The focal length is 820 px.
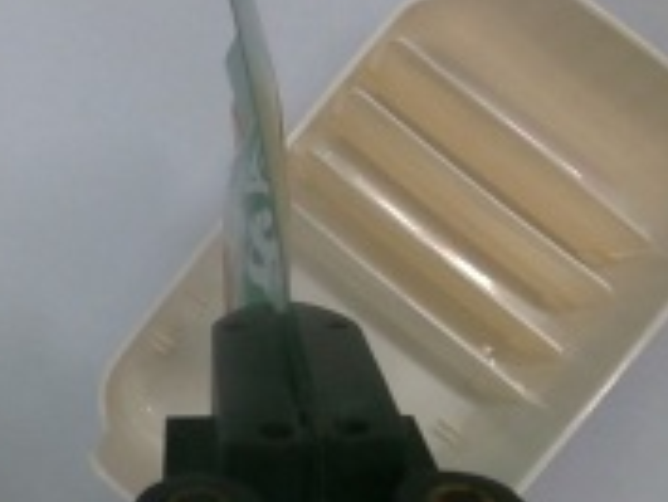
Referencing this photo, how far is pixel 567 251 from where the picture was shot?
376mm

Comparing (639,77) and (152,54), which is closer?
(639,77)

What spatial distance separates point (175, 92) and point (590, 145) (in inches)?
7.19

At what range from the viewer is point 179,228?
376 mm

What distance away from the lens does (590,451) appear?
0.390 meters

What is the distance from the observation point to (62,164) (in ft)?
1.220

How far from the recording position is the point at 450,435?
374 millimetres

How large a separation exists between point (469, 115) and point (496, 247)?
0.193 ft

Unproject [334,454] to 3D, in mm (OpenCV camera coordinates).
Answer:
(0, 21, 82)

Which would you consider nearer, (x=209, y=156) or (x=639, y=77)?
(x=639, y=77)

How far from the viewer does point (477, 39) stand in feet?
1.181

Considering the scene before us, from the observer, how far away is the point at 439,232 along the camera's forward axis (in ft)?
1.236

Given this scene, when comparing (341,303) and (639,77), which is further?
(341,303)

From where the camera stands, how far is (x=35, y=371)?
364mm

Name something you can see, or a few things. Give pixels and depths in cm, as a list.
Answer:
- ribbed cream tray (620, 137): 36.2 cm

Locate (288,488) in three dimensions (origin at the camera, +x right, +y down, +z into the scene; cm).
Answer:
(-0.5, 2.4, 8.2)

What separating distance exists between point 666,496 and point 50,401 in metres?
0.286

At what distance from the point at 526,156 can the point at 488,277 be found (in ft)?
0.177
